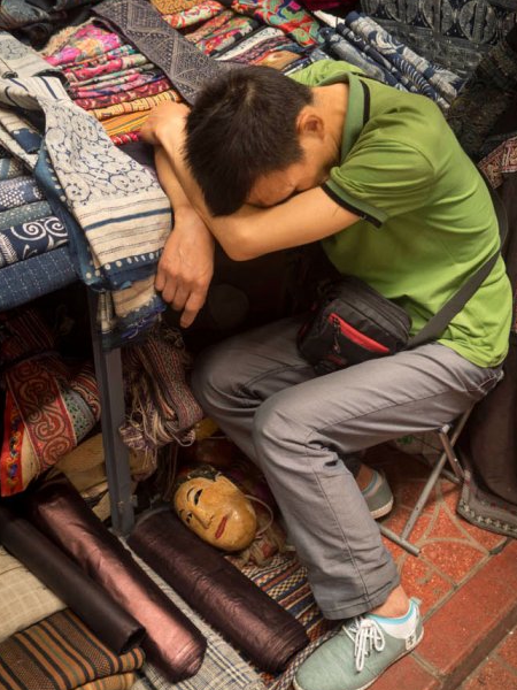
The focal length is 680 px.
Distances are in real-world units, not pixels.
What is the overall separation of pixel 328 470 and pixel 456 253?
1.79 feet

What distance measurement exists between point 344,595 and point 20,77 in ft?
4.11

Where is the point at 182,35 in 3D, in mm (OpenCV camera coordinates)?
(-187, -760, 1659)

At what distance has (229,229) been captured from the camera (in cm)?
128

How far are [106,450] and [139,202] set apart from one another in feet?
2.14

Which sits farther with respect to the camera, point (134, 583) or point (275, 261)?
point (275, 261)

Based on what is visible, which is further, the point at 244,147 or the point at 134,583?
the point at 134,583

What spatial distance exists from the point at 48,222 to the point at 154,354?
0.53m

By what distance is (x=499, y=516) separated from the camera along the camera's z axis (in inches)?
73.5

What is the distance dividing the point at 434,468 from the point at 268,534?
19.8 inches

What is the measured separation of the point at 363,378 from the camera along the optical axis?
57.5 inches

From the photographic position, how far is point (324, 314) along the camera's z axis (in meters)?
1.47

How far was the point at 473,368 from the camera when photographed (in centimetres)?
152

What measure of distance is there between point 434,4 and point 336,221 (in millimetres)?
790

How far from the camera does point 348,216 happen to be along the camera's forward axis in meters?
1.26

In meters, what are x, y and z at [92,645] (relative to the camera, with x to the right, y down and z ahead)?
(-0.34, 0.61, 1.39)

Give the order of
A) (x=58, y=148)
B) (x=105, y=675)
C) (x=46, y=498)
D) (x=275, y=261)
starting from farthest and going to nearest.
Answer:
(x=275, y=261) > (x=46, y=498) > (x=105, y=675) > (x=58, y=148)

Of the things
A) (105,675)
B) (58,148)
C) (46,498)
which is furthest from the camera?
(46,498)

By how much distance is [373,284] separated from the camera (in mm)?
1530

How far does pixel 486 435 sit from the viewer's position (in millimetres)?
1806

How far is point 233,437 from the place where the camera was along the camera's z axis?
5.52 feet

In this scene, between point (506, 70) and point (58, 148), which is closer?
point (58, 148)

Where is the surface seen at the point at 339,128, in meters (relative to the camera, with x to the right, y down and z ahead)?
(0.16, -0.42, 1.30)
